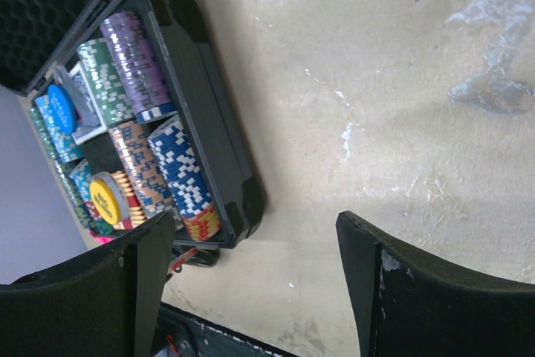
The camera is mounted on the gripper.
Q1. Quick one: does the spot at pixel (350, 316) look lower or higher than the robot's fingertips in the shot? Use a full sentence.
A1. In the shot, the spot at pixel (350, 316) appears lower than the robot's fingertips.

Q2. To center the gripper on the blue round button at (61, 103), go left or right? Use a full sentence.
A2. The blue round button at (61, 103) lies to the gripper's left.

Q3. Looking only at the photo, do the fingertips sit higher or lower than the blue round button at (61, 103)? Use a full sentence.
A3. In the photo, the fingertips appear lower than the blue round button at (61, 103).

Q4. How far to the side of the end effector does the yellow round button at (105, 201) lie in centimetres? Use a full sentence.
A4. The side-to-side move that centers the gripper on the yellow round button at (105, 201) is 15.6 centimetres left.

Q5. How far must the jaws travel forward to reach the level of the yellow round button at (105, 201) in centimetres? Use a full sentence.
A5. Looking down the gripper's axis, the fingertips are behind the yellow round button at (105, 201) by 11.1 centimetres.

